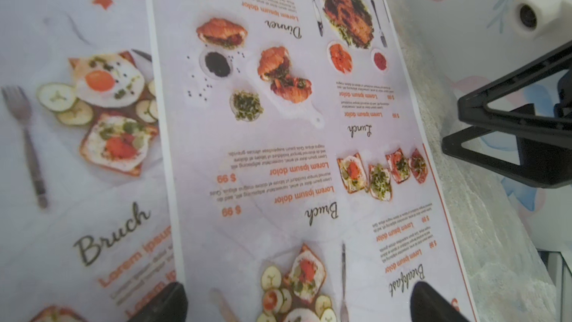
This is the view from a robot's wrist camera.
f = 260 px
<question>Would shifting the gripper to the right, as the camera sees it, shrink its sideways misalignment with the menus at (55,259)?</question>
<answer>No</answer>
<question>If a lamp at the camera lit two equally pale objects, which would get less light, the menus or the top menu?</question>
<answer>The top menu</answer>
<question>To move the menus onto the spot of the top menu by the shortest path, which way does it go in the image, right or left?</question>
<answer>Right</answer>
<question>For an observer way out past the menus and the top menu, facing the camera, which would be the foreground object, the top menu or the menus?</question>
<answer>The top menu</answer>
